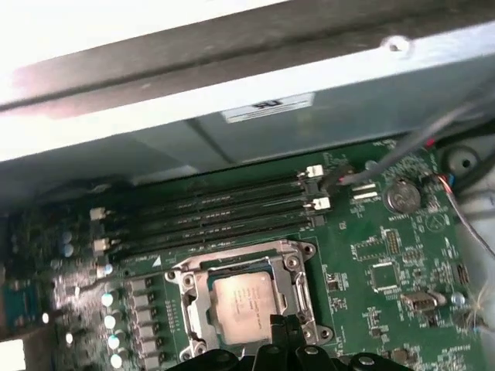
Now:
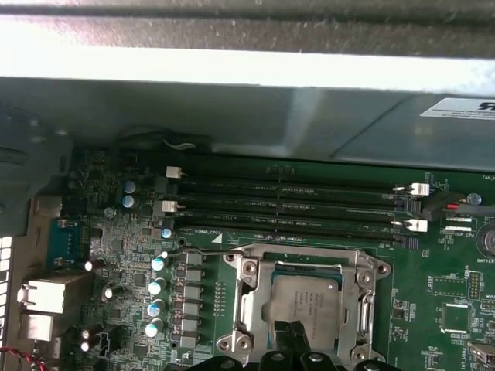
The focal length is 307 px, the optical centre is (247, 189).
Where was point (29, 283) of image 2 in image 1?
out of view
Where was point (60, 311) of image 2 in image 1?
[24, 367]
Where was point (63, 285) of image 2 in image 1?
[21, 342]
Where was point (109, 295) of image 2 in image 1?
[70, 339]
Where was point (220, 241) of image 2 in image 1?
[159, 263]
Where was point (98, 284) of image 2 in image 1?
[61, 331]
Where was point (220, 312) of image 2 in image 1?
[176, 327]
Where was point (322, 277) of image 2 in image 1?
[253, 271]
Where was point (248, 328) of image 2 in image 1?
[199, 336]
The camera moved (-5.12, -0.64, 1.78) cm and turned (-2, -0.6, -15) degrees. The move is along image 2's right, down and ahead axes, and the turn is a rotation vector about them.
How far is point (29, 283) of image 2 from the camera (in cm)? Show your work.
In image 1: out of view, so can't triangulate
Estimated depth ≈ 17.2 cm
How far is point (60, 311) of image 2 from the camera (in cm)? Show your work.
In image 1: (24, 367)
Lens distortion: small
With the camera's turn undone = (24, 367) rotated by (2, 0.6, 15) degrees = (-4, 290)
Disparity in x = -4 - 60 = -64 px
Pixels from centre = -4 - 247 = -251 px
Depth = (focal length × move right - pixels from centre × move ahead) / disparity = (307 × (-5.12) - (-251) × 1.78) / (-64) = (-1571.84 - (-446.78)) / (-64) = -1125.06 / (-64) = 17.6 cm
